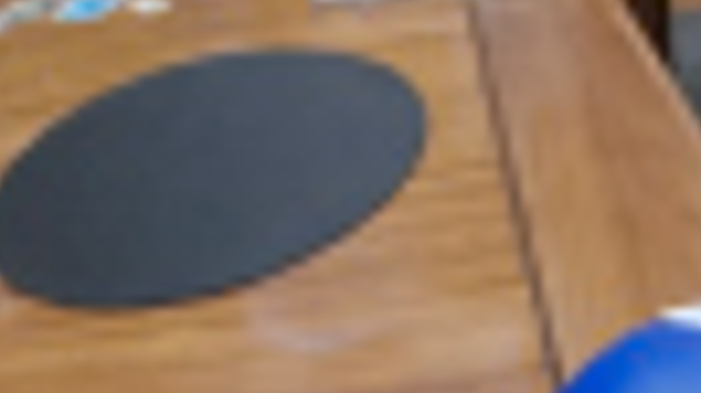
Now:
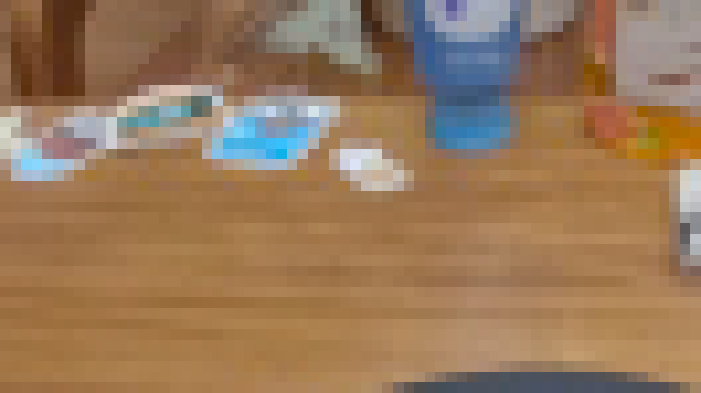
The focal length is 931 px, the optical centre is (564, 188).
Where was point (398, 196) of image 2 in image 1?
[164, 14]
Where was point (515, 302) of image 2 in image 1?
[217, 38]
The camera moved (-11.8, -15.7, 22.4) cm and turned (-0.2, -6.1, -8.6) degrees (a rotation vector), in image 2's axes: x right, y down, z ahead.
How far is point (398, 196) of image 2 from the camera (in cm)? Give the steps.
Same point in image 1: (164, 14)
Lens distortion: too large to triangulate
Depth by eye ≈ 37.2 cm
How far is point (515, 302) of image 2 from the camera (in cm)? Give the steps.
Same point in image 1: (217, 38)
Lens distortion: too large to triangulate
Depth by eye ≈ 31.8 cm
